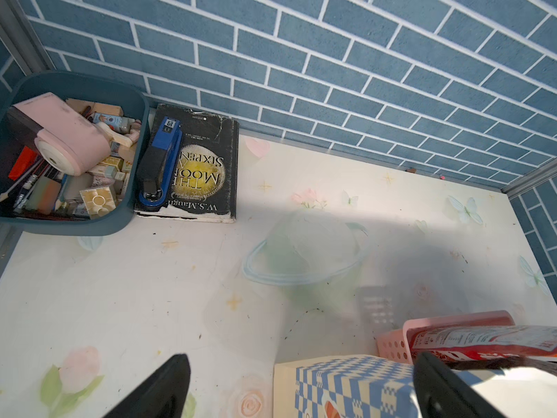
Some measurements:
If horizontal pixel positions are counted from the image's left edge, is the stapler's value larger or smaller than the gripper's?
a: smaller b: larger
a: smaller
If only the left half of the picture were kept, would the stapler be cropped out?
a: no b: yes
a: no
